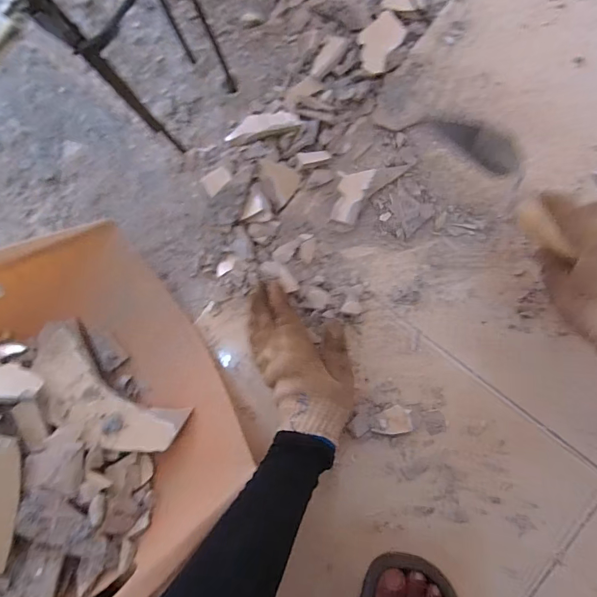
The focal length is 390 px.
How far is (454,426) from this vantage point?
0.47m

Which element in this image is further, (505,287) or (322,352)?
(505,287)

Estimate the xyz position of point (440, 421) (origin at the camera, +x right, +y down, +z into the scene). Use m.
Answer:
(0.168, 0.145, 0.469)

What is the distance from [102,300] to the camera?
523 millimetres

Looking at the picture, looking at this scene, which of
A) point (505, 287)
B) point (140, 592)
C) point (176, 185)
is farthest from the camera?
point (176, 185)

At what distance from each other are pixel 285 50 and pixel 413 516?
0.61 meters

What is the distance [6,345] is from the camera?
491 millimetres

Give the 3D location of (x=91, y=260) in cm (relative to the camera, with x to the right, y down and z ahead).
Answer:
(-27.1, -5.0, 51.7)

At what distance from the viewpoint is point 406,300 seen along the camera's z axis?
0.48 metres

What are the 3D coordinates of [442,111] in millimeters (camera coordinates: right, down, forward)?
(186, -240, 497)

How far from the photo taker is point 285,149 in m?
0.51

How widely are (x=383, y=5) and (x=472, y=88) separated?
16.4 cm

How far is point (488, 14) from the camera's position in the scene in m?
0.50

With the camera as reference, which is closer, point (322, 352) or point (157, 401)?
point (322, 352)

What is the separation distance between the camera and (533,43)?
1.603 ft

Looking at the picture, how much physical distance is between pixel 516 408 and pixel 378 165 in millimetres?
335

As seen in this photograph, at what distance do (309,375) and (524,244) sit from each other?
30.4cm

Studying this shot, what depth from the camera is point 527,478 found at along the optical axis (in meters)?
0.46

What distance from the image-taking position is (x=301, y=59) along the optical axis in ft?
1.70

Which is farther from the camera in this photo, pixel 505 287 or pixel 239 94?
pixel 239 94

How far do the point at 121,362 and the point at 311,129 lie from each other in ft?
1.26

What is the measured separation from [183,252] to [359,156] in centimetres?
26.5

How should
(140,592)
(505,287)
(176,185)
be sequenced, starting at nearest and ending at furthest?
(140,592)
(505,287)
(176,185)
